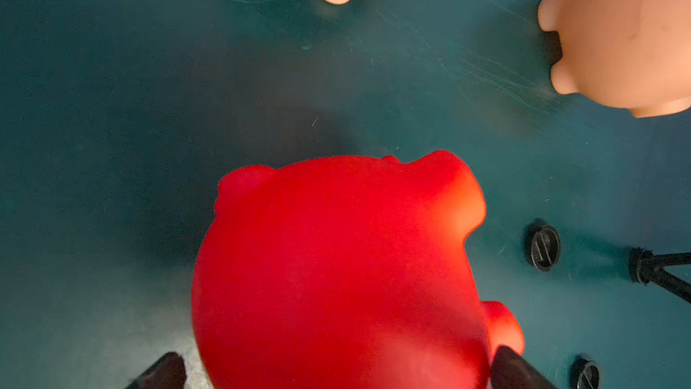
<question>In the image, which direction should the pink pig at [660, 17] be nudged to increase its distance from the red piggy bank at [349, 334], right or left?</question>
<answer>right</answer>
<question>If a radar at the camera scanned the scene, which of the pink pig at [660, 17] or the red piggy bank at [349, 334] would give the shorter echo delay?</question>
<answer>the red piggy bank</answer>
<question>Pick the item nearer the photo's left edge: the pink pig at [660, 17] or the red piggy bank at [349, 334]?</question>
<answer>the red piggy bank</answer>
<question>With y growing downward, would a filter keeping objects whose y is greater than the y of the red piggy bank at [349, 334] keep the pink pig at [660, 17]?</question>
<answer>no</answer>
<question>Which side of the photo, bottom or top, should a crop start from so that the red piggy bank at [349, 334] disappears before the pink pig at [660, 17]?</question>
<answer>bottom</answer>
